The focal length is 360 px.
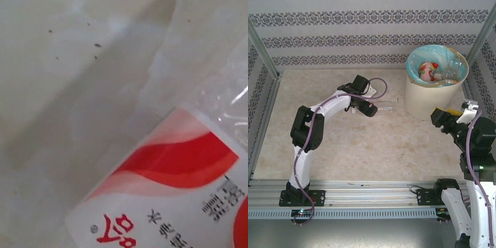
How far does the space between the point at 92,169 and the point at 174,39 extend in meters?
0.066

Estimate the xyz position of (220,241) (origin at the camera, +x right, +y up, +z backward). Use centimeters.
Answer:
(2.4, -2.9, -8.3)

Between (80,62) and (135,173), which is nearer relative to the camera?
(135,173)

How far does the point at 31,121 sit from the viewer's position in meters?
0.159

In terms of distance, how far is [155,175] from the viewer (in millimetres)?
90

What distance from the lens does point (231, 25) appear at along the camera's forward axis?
0.506 feet

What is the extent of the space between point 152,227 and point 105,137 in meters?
0.073

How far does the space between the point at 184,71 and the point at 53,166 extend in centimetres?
6.9

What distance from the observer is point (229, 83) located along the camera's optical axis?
15.1 cm

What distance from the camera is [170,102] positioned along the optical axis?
0.503ft

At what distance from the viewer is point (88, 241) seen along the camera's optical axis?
0.291 ft

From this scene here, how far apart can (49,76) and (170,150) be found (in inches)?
3.42

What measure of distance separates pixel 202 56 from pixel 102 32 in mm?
45

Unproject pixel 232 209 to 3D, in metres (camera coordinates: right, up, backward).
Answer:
(0.027, -0.021, -0.084)

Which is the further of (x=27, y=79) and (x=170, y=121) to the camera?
(x=27, y=79)

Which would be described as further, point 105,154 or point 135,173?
point 105,154

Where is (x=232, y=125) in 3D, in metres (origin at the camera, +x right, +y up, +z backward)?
(0.046, -0.001, -0.149)

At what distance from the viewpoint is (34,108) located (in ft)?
0.524

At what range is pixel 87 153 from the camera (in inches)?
6.08

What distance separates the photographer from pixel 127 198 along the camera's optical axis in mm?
89
